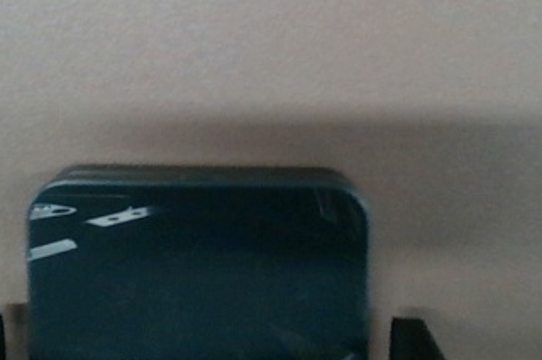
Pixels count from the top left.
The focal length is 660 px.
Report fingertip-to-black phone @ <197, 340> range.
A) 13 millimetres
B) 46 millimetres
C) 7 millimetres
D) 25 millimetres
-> D
